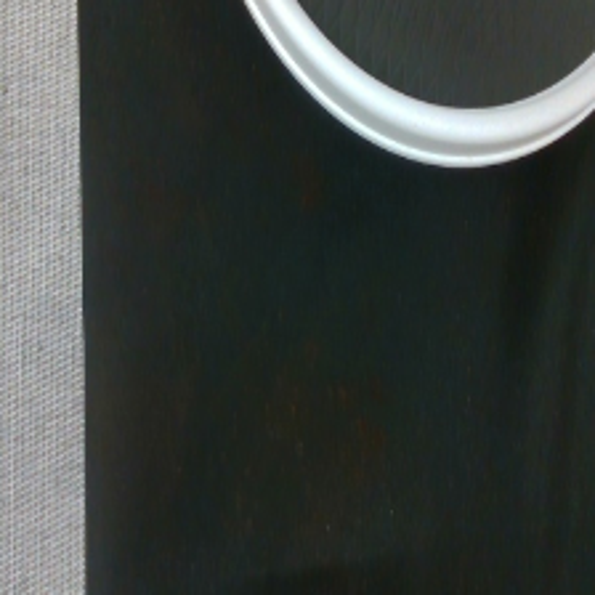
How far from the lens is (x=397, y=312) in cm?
36.9

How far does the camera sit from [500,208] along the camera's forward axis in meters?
0.382

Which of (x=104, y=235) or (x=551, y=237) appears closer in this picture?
(x=104, y=235)

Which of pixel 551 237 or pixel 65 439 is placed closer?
pixel 65 439

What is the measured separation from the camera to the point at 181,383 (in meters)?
0.350

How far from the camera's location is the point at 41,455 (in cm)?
33.8

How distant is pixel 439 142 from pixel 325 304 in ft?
0.286

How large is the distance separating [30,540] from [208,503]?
3.50 inches

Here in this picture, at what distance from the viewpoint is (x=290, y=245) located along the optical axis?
36.5cm

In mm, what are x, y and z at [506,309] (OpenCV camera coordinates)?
(114, 4, 377)

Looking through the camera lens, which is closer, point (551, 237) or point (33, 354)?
point (33, 354)

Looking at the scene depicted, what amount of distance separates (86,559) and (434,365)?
0.198m

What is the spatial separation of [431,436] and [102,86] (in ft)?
0.731

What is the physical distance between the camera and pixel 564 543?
36.7 centimetres

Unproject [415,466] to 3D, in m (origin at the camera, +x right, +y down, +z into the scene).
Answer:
(0.060, 0.062, 0.362)

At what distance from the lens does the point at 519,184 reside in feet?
1.263

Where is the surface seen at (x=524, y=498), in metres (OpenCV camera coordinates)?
(0.121, 0.074, 0.367)

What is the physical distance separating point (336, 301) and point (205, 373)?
3.02 inches

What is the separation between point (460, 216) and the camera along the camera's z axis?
379mm

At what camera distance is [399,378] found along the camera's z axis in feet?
1.200

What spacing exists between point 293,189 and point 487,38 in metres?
0.125
